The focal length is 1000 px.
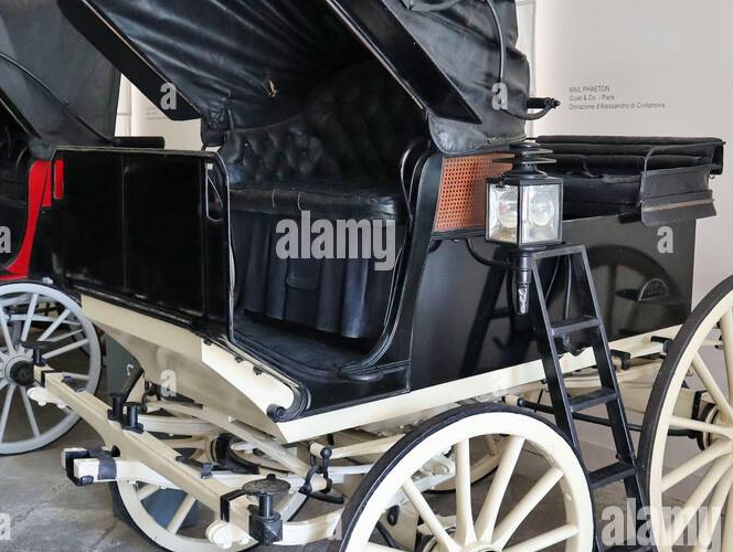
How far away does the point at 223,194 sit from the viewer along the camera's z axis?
2.27 meters

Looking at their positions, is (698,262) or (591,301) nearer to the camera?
(591,301)

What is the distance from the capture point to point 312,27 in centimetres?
310

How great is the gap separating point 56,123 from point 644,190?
3197 millimetres

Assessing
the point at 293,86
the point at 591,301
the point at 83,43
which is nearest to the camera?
the point at 591,301

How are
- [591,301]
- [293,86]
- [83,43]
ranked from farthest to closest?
[83,43], [293,86], [591,301]

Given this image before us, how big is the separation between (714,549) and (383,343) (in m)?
1.66

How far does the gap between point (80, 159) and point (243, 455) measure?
3.38 feet

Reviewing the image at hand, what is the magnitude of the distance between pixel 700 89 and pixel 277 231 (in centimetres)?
188

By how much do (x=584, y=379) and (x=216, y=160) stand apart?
4.22 feet

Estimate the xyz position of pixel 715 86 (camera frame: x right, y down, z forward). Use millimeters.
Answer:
(1282, -694, 3720)

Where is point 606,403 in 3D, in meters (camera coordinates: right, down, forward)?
(0.62, 0.33, 2.62)

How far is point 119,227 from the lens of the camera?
2.67 m

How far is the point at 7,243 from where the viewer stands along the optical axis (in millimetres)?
4918

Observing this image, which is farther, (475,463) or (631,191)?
(475,463)

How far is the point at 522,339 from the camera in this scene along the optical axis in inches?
105

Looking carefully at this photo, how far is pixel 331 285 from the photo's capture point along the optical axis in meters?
2.67

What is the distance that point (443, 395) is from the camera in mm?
2475

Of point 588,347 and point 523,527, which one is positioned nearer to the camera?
point 588,347

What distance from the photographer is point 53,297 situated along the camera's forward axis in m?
4.35

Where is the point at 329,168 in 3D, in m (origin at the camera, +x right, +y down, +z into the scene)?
(-0.12, -0.35, 3.27)

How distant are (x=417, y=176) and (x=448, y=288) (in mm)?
296

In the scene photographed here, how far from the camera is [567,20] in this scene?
432cm
